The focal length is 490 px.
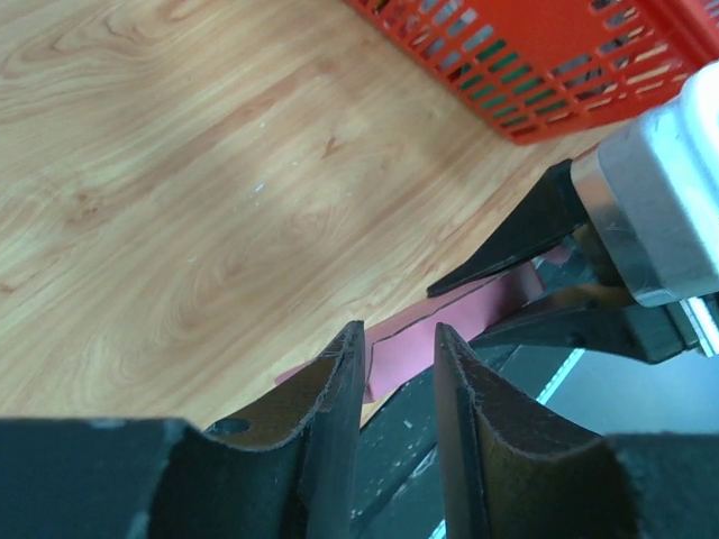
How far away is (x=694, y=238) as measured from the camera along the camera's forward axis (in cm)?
9.4

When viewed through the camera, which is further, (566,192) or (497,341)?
(497,341)

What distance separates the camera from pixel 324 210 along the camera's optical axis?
42.8 centimetres

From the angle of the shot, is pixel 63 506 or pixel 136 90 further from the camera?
pixel 136 90

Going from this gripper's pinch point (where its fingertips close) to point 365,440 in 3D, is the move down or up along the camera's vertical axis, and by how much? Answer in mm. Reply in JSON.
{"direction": "down", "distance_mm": 130}

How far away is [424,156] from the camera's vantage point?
0.468m

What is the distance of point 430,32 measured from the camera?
1.388ft

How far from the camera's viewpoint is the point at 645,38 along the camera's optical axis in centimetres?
29.9

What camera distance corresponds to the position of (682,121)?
0.312 feet

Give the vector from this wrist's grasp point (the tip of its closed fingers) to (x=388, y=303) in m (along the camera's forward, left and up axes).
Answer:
(0.293, -0.015, -0.012)

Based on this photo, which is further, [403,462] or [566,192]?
[403,462]

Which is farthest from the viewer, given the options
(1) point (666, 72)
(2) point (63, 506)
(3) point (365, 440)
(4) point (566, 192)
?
(3) point (365, 440)

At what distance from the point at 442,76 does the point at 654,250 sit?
40.3 centimetres

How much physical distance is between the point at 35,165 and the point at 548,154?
18.51 inches

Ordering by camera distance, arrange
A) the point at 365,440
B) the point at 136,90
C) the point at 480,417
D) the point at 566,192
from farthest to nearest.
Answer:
the point at 365,440, the point at 136,90, the point at 566,192, the point at 480,417

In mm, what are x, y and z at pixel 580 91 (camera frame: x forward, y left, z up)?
(376, -178, 144)

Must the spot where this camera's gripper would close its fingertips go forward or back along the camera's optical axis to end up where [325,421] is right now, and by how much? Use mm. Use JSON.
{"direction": "back", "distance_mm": 71}

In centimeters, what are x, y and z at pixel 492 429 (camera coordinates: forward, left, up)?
(7.1, -2.0, -2.4)

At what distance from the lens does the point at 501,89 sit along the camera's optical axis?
425 millimetres

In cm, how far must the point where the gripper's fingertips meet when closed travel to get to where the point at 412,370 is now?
5.9

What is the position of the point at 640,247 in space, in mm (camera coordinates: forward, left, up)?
(103, -63, 5)

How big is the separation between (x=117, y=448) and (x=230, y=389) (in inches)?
14.75

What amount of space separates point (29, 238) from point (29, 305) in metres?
0.046

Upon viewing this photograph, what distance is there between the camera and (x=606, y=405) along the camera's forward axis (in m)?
0.516

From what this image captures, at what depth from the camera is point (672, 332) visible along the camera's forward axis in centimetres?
14.9

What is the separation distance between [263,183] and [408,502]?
0.999ft

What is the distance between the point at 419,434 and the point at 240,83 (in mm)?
341
